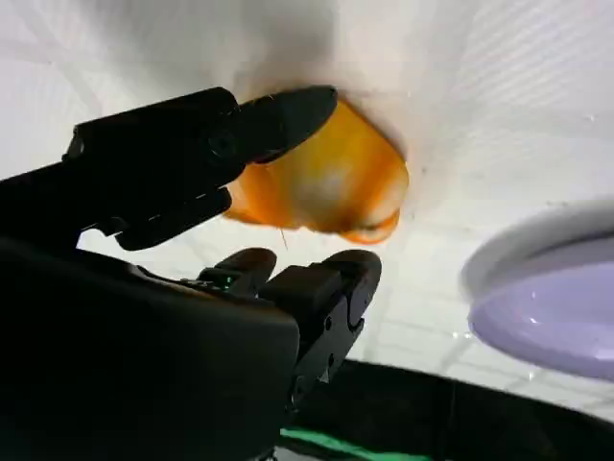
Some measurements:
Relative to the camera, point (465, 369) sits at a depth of 0.44 metres.
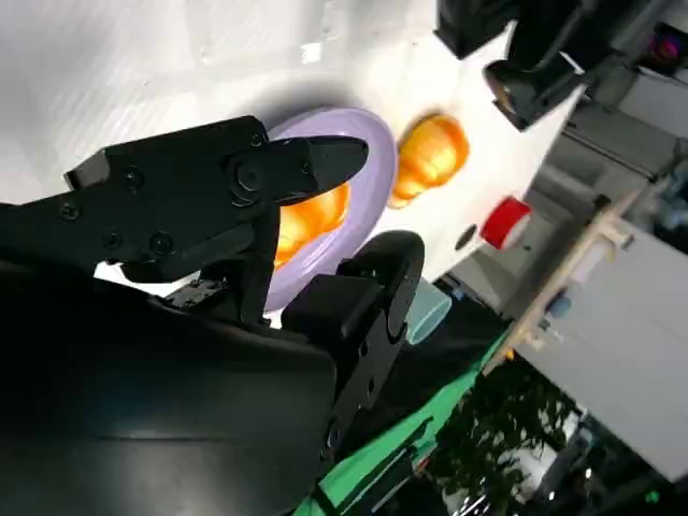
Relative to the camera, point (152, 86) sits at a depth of 0.21 metres.
